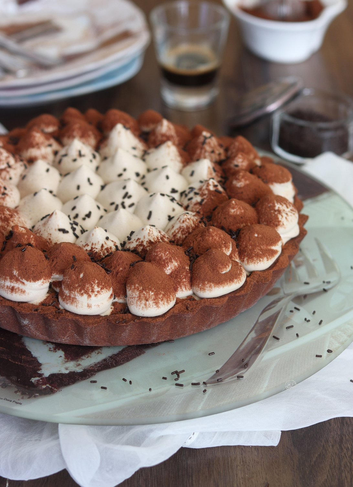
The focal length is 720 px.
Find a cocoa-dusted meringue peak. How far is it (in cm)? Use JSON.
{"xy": [149, 290], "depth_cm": 45.5}
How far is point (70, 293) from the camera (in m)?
0.46
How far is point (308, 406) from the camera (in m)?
0.47
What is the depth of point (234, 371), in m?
0.46
